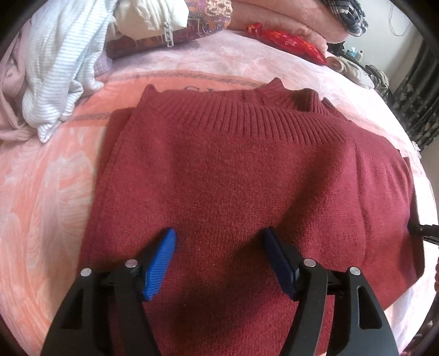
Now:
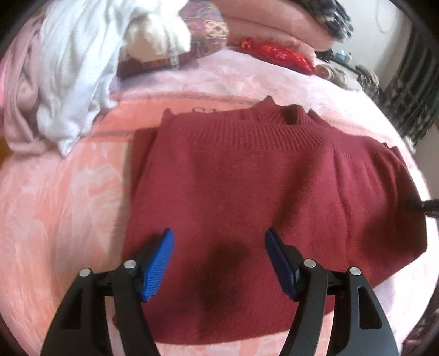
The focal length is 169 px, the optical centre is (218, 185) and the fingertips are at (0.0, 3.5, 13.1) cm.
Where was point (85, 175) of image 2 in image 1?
[59, 164]
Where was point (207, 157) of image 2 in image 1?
[193, 146]
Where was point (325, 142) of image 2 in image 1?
[346, 137]
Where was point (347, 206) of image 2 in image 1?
[368, 220]
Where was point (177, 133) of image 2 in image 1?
[156, 114]
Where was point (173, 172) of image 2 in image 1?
[141, 163]
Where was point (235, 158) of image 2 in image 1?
[229, 149]
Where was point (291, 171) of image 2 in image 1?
[303, 172]
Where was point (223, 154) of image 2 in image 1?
[214, 143]
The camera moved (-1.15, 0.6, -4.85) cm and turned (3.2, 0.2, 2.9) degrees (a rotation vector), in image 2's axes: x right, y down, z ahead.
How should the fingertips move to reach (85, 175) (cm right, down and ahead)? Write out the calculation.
Match in image 1: (59, 164)
Lens distortion: too large to triangulate
Depth by eye ≈ 18.9 cm
Right of the camera ≈ -19.3 cm
Down from the camera ≈ -1.5 cm
Offset = (right, down, depth) − fingertips = (-19.3, -1.5, 18.9) − (0.0, 3.5, 13.1) = (-19.3, -5.0, 5.8) cm
Between the fingers? no
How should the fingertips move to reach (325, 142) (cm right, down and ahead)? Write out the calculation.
Match in image 1: (346, 137)
Lens distortion: too large to triangulate
Depth by eye ≈ 19.8 cm
Right of the camera ≈ 15.2 cm
Down from the camera ≈ -6.2 cm
Offset = (right, down, depth) − fingertips = (15.2, -6.2, 19.8) − (0.0, 3.5, 13.1) = (15.2, -9.7, 6.7) cm
Between the fingers? no
